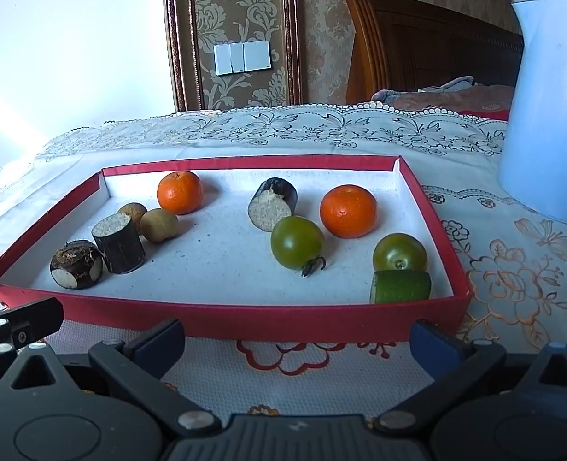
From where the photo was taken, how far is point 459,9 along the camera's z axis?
1.357m

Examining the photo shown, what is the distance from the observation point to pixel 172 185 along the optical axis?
28.8 cm

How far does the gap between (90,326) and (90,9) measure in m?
0.895

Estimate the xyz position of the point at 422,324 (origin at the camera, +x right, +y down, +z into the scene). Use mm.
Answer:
(50, 34, 114)

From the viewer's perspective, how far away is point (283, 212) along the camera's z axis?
25.3cm

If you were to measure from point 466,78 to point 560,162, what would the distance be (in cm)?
139.1

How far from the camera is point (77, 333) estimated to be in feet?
0.606

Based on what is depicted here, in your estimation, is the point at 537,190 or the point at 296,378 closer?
the point at 296,378

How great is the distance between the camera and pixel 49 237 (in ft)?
0.849

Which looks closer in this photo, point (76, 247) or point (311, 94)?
point (76, 247)

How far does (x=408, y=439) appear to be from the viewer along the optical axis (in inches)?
1.92

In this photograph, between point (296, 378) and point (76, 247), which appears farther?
point (76, 247)

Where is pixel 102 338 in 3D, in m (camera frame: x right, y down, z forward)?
(-0.110, 0.065, 0.181)

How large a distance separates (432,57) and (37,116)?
4.745 feet

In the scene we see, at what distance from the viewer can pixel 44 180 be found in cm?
43.2

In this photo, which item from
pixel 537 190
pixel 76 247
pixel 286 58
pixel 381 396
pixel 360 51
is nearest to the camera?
pixel 381 396

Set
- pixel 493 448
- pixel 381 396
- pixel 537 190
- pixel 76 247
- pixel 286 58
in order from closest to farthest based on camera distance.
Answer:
pixel 493 448 → pixel 381 396 → pixel 76 247 → pixel 537 190 → pixel 286 58

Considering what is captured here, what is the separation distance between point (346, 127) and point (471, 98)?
3.122 ft

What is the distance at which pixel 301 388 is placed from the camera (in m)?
0.154

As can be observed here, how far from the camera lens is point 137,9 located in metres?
0.719

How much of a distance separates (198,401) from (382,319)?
9.9 centimetres

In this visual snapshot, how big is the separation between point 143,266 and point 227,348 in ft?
0.343

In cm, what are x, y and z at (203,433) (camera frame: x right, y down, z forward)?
(-1.5, 3.6, 5.3)
